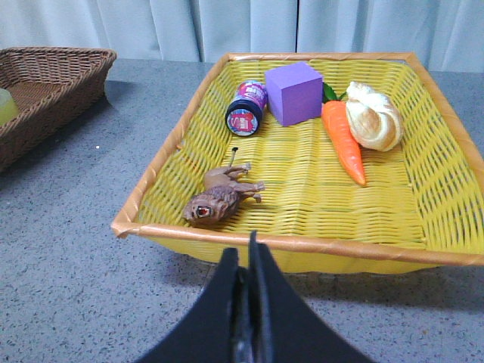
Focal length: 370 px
How far does the small brown toy lion lie from the point of view of this shot?
A. 720 millimeters
B. 1538 millimeters
C. 337 millimeters
D. 3285 millimeters
C.
What depth does the camera see the purple cube at?
A. 477 millimeters
B. 221 millimeters
A.
How wide is the shell-like toy at column 373, row 117, so I know how far to open the claw?
A. 28 millimeters
B. 57 millimeters
C. 114 millimeters
B.
Give me the depth of the yellow basket.
A. 357 millimeters
B. 682 millimeters
A.
What's nearer the camera in this picture, the orange carrot or the shell-like toy at column 373, row 117?
A. the orange carrot
B. the shell-like toy
B.
How wide is the purple cube where the fingers would close on it?
A. 75 millimeters
B. 52 millimeters
C. 36 millimeters
A.
